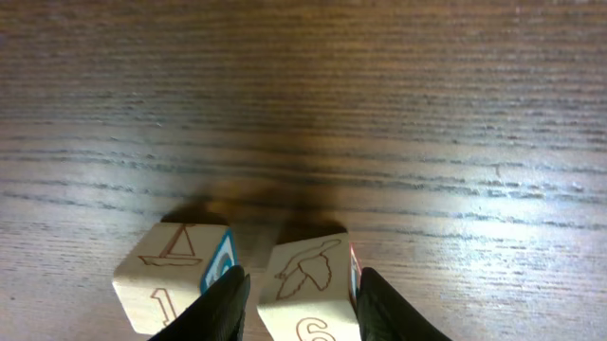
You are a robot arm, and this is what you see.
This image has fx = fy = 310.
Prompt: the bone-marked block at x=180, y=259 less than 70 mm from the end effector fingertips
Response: Yes.

